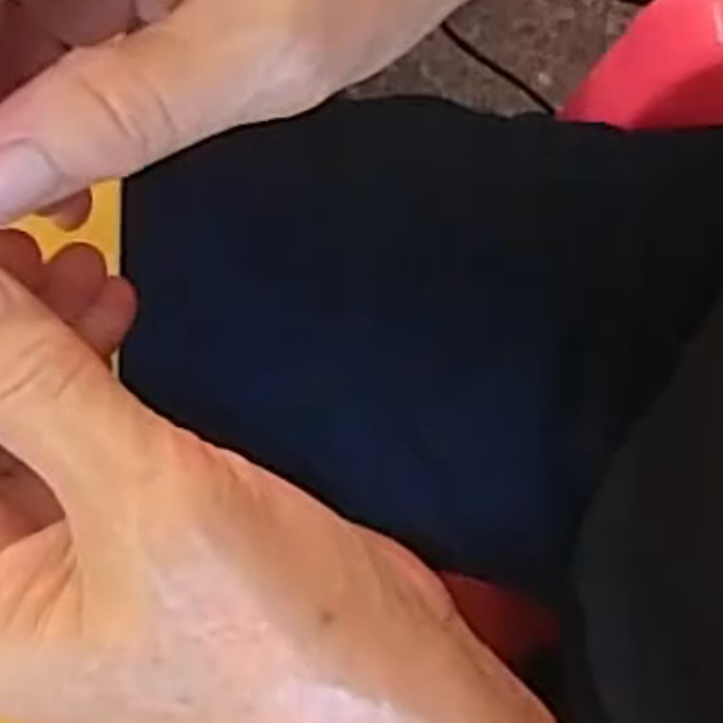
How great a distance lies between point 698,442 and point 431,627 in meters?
0.230

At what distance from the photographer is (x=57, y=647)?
0.195 meters

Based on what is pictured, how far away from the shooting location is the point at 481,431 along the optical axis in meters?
0.433

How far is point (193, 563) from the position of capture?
18.9 centimetres

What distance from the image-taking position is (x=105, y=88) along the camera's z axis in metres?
0.205

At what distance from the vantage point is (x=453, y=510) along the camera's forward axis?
0.454m

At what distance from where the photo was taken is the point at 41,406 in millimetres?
196

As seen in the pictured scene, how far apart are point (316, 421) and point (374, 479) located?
0.034m

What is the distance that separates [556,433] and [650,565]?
0.177 ft

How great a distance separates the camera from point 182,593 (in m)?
0.189

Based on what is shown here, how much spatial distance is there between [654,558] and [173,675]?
25.7cm

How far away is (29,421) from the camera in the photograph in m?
0.197

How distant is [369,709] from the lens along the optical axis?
0.197m

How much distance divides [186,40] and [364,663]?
11.1 cm

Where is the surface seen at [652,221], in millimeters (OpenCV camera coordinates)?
(100, -48, 429)

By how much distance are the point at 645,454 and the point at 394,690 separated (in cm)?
24.9

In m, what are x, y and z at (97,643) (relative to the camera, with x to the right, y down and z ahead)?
(-0.044, 0.047, 0.194)

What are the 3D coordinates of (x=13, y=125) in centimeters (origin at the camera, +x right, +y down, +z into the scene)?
(-6.1, -4.2, 20.6)
